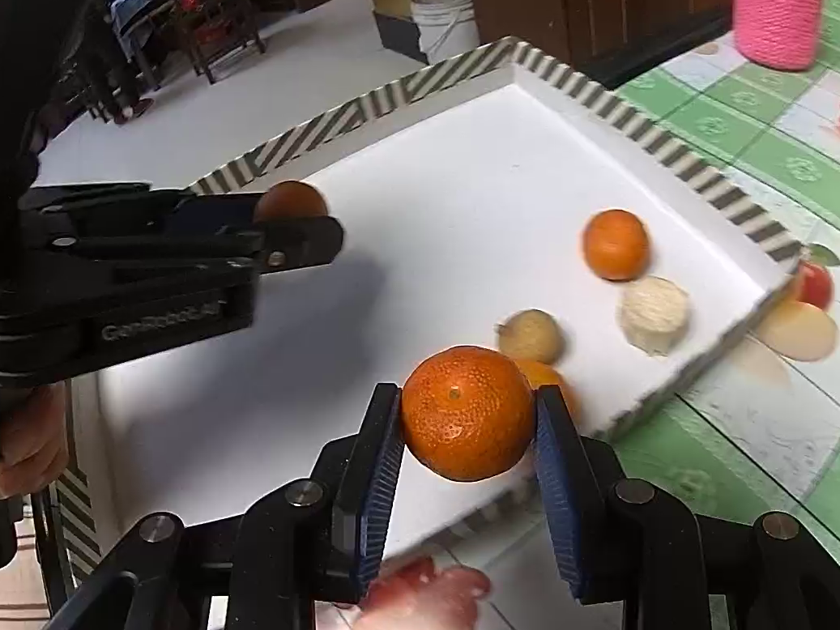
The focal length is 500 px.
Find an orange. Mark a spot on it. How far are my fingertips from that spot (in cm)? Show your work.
Where the fingertips would meet: at (468, 407), depth ≈ 12.9 cm
Orange: at (466, 401), depth ≈ 10.5 cm
Forward = object depth − fingertip depth = 10.5 − 12.9 = -2.4 cm
Right of the fingertips ≈ -0.1 cm
Down from the fingertips ≈ -0.8 cm
Total distance = √(forward² + right² + down²) = √((-2.4)² + (-0.1)² + (-0.8)²) = 2.5 cm
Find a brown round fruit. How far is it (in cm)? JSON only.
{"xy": [291, 197], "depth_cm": 19.1}
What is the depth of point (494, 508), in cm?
14.6
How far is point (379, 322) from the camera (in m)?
0.223
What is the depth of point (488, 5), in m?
1.499
